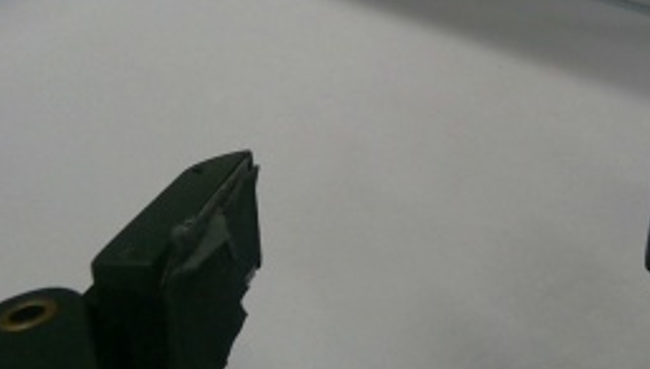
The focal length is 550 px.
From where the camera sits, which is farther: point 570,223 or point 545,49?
point 545,49

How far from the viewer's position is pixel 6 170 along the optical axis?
0.246 m

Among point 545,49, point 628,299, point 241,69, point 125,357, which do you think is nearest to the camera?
point 125,357

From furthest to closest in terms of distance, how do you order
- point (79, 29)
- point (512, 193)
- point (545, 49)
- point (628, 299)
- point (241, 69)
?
point (79, 29) > point (241, 69) > point (545, 49) > point (512, 193) > point (628, 299)

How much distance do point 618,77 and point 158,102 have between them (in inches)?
7.31

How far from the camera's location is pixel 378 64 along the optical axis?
0.222m

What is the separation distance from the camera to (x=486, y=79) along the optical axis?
0.203m

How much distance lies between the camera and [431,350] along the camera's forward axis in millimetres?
162

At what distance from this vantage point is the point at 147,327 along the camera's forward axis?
7.1 centimetres

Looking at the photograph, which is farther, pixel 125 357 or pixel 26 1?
pixel 26 1

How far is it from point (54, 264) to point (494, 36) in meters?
0.186

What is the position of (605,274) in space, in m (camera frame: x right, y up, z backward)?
(0.085, -0.027, -0.157)

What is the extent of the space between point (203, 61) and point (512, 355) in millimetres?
175

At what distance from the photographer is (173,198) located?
3.32 inches

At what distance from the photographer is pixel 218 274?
0.083 meters

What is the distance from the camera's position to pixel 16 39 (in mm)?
290

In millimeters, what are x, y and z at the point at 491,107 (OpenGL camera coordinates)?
(62, 29, -196)

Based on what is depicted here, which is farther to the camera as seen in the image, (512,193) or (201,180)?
(512,193)

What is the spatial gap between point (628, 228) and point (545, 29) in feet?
0.293

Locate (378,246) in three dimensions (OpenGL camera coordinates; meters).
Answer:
(0.018, -0.020, -0.183)

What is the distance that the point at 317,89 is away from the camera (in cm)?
22.4

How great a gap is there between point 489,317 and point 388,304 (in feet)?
0.103

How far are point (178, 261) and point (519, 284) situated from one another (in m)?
0.121
